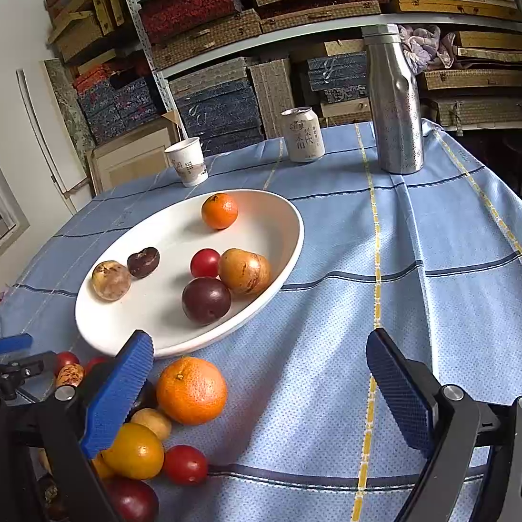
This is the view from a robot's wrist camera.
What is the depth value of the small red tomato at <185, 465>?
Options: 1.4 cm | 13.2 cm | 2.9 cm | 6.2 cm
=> 13.2 cm
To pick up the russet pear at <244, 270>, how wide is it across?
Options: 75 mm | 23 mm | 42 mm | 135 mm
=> 42 mm
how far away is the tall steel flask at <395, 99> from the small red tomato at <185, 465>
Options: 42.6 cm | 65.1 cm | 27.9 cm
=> 42.6 cm
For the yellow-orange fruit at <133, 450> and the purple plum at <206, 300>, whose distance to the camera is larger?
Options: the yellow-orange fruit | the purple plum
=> the purple plum
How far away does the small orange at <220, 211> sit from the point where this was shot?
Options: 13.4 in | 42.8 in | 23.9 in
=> 13.4 in
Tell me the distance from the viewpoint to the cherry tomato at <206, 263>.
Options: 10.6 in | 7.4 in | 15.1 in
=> 10.6 in
